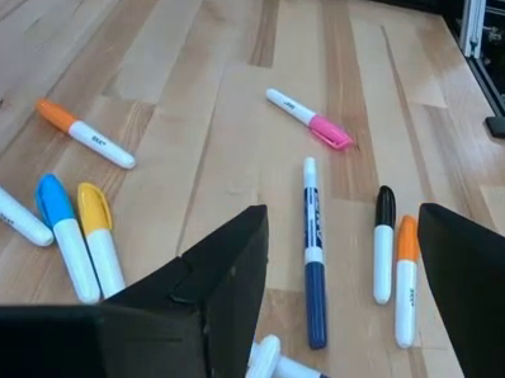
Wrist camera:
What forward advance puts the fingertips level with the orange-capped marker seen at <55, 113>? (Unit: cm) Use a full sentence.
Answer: Measured along the approach axis, the fingertips are short of the orange-capped marker seen at <55, 113> by 17.5 centimeters.
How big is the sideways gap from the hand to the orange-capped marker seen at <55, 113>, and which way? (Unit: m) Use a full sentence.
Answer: The left/right gap between the gripper fingers and the orange-capped marker seen at <55, 113> measures 0.185 meters left.
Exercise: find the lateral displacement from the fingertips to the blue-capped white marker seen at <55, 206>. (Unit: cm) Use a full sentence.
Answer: The TCP must translate sideways to align with the blue-capped white marker seen at <55, 206>, by 15.3 centimeters left.
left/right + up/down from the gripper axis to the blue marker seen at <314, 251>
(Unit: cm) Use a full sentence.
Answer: To line the gripper up with the blue marker seen at <314, 251> in its own frame, it should move 0.8 centimeters left and 8.2 centimeters down.
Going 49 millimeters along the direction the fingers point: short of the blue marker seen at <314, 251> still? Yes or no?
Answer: yes
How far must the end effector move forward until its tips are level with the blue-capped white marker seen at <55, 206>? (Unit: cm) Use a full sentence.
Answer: The approach depth from the fingertips to the blue-capped white marker seen at <55, 206> is about 10.8 centimeters.
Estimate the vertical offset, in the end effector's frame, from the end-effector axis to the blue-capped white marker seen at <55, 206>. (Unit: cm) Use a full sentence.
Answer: The up/down offset of the blue-capped white marker seen at <55, 206> from the tool axis, in the tool frame, is 5.0 centimeters down.
